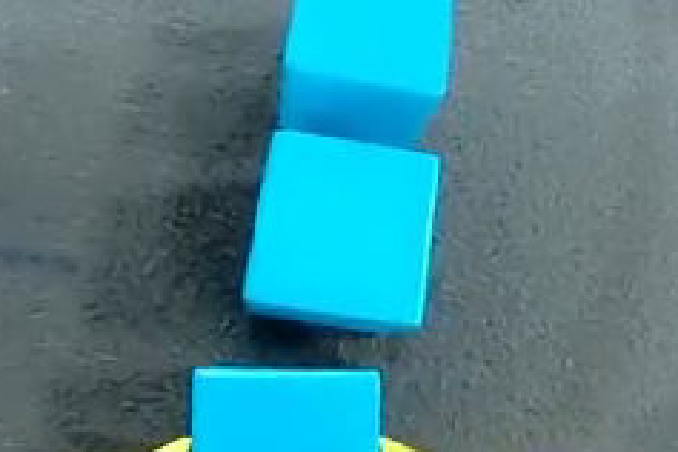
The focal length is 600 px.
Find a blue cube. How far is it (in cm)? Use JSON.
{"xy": [364, 70], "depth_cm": 10.7}
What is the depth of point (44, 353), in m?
0.122
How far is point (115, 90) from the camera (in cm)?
13.7
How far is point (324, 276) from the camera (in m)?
0.099
